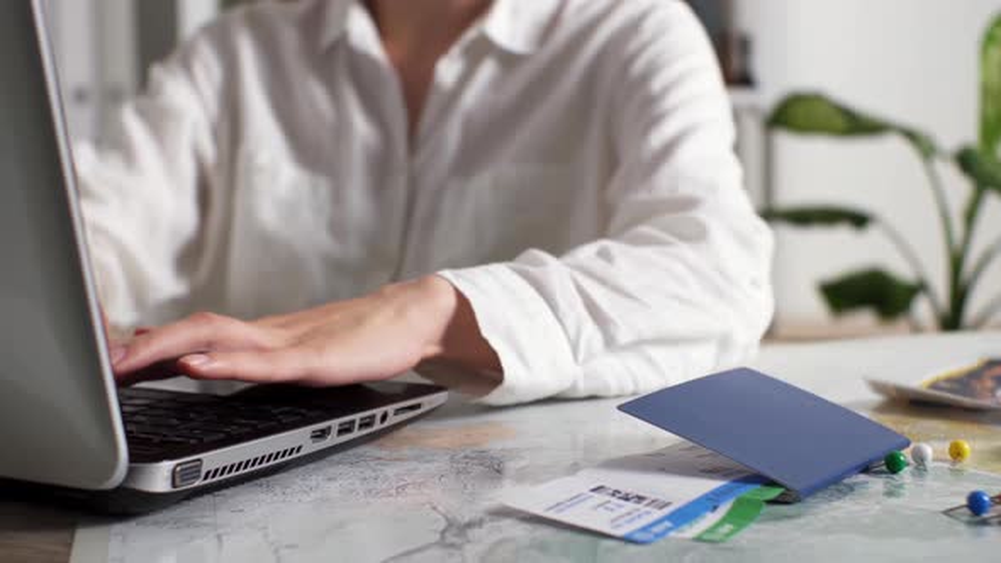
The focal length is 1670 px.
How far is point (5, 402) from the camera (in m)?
0.687
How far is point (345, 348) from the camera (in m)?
0.866
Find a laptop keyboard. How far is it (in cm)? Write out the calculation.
Position in the image: (199, 421)
Edges: (124, 421), (323, 414)
Size in the image = √((323 - 124)² + (421 - 414)²) = 199 px
Actual size ≈ 9.4 cm
Distance from the camera = focal length · actual size / size in the image = 1670 · 9.4 / 199 = 78.9 cm
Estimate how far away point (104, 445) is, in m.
0.674
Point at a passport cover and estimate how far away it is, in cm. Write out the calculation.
Position in the image: (769, 429)
Edges: (620, 406), (905, 446)
Size in the image = √((905 - 620)² + (446 - 406)²) = 288 px
Actual size ≈ 13.0 cm
Distance from the camera = focal length · actual size / size in the image = 1670 · 13.0 / 288 = 75.4 cm
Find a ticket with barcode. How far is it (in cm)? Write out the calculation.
Position in the image: (640, 494)
Edges: (508, 504), (762, 480)
Size in the image = √((762 - 508)² + (504 - 480)²) = 255 px
Actual size ≈ 11.0 cm
Distance from the camera = focal length · actual size / size in the image = 1670 · 11.0 / 255 = 72.0 cm
